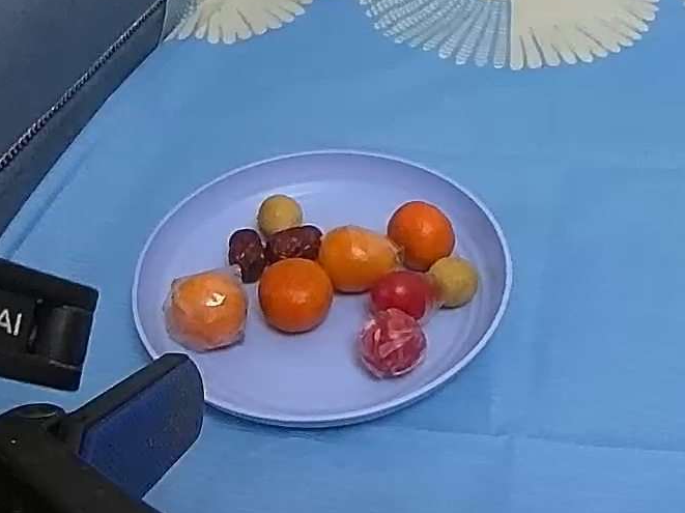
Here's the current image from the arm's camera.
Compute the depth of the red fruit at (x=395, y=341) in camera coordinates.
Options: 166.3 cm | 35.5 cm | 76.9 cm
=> 35.5 cm
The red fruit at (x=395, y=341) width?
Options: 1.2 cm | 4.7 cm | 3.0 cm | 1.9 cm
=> 3.0 cm
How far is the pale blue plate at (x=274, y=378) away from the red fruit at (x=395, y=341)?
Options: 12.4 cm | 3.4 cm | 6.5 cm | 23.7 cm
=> 6.5 cm
